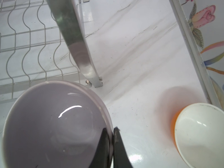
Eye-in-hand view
does the camera sit more than 100 mm from the point at (156, 158)
A) Yes B) No
A) Yes
What's the distance from my viewpoint to the point at (129, 28)?
A) 97 mm B) 275 mm C) 463 mm D) 164 mm
B) 275 mm
please estimate depth for the point at (39, 158)
A) 69 mm B) 315 mm C) 114 mm D) 189 mm
C) 114 mm
Which has the lower depth value, the point at (167, 63) or the point at (56, 162)?
A) the point at (167, 63) B) the point at (56, 162)
B) the point at (56, 162)
How far are the point at (156, 158) and the point at (56, 162) from each other?
A) 300 mm B) 211 mm
B) 211 mm
What's the camera's distance to the point at (113, 53)?
A) 263 mm B) 154 mm C) 91 mm
A) 263 mm
Say the depth of the point at (120, 113).
A) 489 mm B) 999 mm C) 240 mm D) 2042 mm
C) 240 mm
